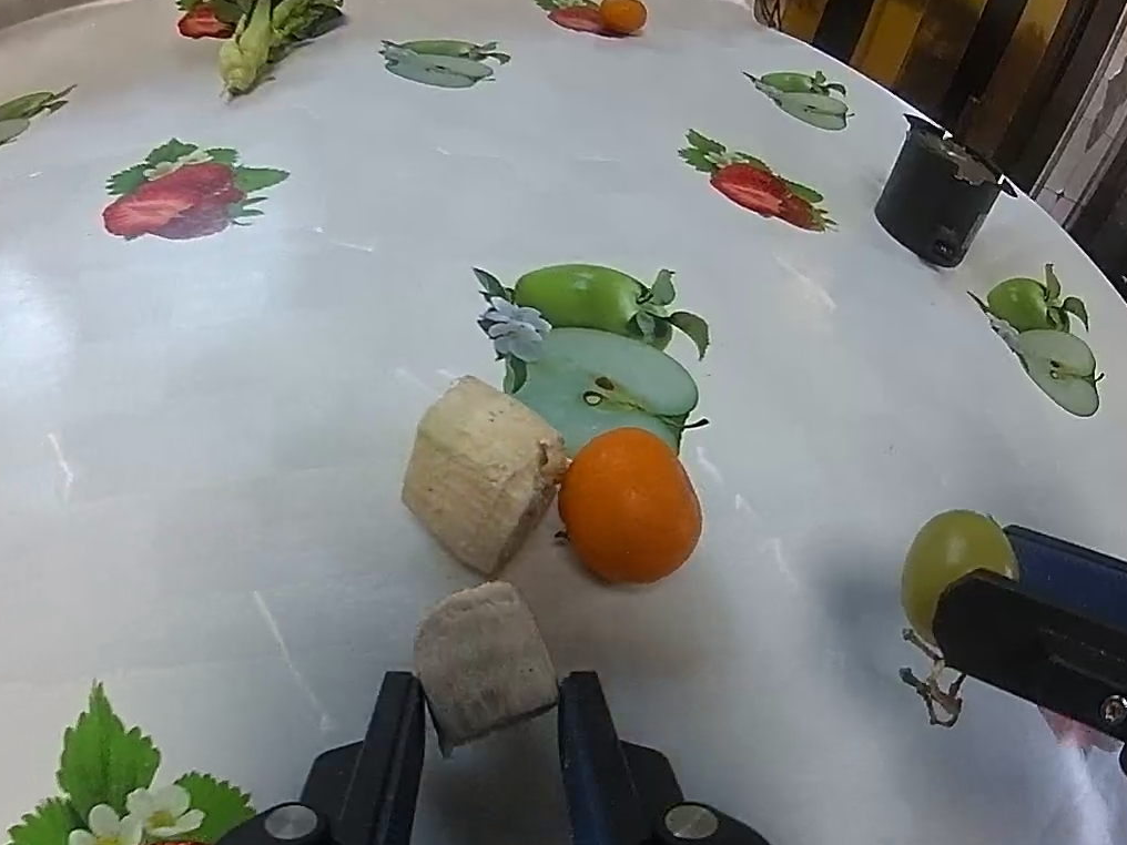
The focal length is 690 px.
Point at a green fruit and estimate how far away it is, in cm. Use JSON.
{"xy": [955, 556], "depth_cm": 10.8}
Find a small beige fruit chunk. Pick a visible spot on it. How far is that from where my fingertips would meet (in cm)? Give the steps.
Where the fingertips would meet: at (486, 696), depth ~ 13.1 cm
Small beige fruit chunk: at (484, 667), depth ~ 11.7 cm
Ahead = object depth - fingertip depth = 11.7 - 13.1 = -1.4 cm
Right of the fingertips ~ 0.0 cm
Down from the fingertips ~ -0.9 cm
Total distance = sqrt(ahead**2 + right**2 + down**2) = sqrt((-1.4)**2 + 0.0**2 + (-0.9)**2) = 1.7 cm
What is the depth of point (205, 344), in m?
0.18
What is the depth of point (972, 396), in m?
0.23
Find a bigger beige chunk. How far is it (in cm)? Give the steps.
Location: (478, 484)
Opposite edges: (432, 536), (525, 407)
Size in pixels = sqrt((525 - 432)**2 + (536 - 407)**2) = 159 px
Real size ~ 3.4 cm
Distance = focal length * real size / size in pixels = 690 * 3.4 / 159 = 14.8 cm
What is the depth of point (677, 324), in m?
0.22
